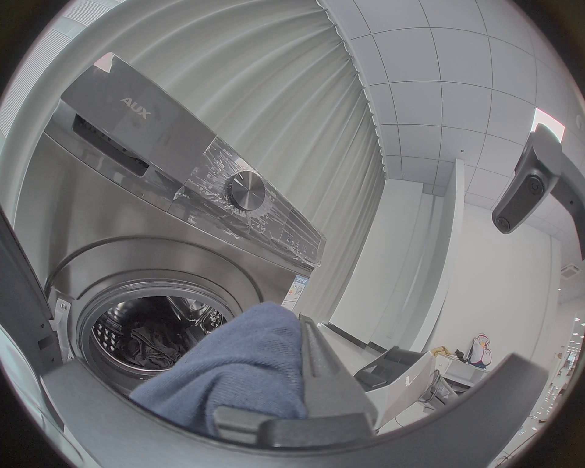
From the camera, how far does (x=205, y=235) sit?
20.1 cm

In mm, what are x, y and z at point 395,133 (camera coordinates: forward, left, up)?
(1724, -1442, 1395)

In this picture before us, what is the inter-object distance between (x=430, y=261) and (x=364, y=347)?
1.644 meters

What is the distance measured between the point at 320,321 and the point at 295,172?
2.078m

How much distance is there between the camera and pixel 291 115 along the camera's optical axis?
2.750ft

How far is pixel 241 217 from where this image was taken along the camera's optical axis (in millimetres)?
226

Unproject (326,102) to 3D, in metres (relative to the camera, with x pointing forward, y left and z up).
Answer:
(1.021, -0.275, 1.047)

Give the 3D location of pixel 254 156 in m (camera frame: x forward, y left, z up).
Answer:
(0.763, 0.195, 0.401)

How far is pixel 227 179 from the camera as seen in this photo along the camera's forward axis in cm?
20.2

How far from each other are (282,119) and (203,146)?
0.851 meters

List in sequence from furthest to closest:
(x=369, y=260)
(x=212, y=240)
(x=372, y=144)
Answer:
(x=369, y=260) > (x=372, y=144) > (x=212, y=240)

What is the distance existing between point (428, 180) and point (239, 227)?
3.202m

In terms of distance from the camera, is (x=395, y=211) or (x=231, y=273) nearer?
(x=231, y=273)

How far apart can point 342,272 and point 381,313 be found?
0.918m

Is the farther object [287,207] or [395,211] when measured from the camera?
[395,211]

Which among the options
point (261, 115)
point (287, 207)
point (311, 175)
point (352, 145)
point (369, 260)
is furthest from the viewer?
point (369, 260)

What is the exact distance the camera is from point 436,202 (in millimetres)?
2122

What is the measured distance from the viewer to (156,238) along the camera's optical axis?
0.520ft

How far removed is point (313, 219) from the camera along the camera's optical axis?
4.169 feet

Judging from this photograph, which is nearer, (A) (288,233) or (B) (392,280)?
(A) (288,233)

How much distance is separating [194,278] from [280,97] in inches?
40.28

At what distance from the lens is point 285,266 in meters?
0.338

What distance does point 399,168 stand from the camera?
2292 millimetres
